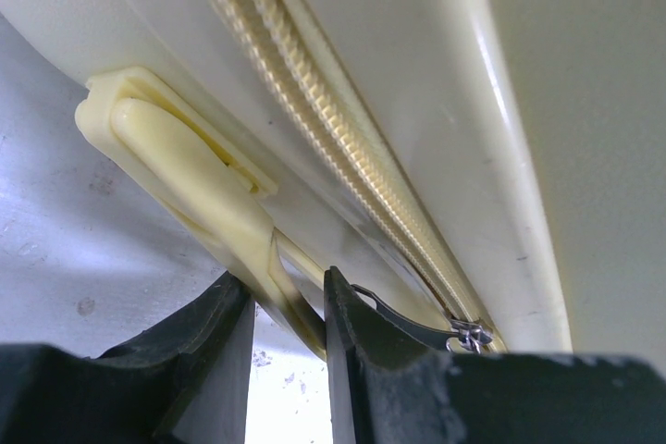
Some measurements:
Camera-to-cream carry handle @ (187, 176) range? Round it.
around 9 cm
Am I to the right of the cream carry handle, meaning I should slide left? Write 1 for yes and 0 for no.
1
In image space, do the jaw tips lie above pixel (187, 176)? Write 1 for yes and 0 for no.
0
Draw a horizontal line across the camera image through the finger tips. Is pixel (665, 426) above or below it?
below
